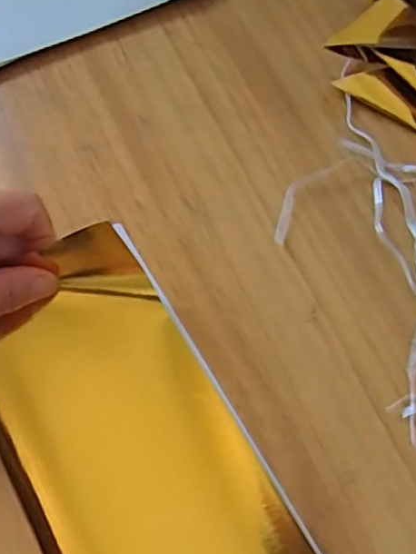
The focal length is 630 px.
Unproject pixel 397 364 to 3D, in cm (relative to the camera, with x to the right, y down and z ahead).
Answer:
(9.9, 4.6, 32.6)

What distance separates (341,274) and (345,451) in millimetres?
97

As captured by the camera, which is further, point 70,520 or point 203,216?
point 203,216

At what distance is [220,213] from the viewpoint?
14.51 inches

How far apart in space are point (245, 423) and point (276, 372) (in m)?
0.031

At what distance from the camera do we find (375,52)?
1.272 ft

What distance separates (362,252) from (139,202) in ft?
0.438

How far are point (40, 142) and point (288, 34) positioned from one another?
18.8cm

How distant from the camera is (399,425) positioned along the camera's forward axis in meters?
0.314

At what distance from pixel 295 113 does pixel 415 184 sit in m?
0.090

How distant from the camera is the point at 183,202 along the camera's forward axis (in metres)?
0.373

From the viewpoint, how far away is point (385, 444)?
0.311m

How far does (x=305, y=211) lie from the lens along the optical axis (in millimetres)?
366

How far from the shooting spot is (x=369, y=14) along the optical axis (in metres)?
0.402

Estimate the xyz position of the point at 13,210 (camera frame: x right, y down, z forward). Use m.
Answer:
(-0.091, -0.032, 0.304)

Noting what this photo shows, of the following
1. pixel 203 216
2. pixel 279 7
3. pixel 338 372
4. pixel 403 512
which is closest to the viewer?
pixel 403 512

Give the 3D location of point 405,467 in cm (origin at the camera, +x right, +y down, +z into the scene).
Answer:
(9.7, 9.3, 30.6)

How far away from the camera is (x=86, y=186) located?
1.239 ft

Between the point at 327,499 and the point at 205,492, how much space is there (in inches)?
2.28

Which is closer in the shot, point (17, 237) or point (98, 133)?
point (17, 237)

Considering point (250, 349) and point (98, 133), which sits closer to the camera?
point (250, 349)

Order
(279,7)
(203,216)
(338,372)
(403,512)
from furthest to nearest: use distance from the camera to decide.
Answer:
1. (279,7)
2. (203,216)
3. (338,372)
4. (403,512)

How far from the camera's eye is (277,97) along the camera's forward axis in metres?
0.413
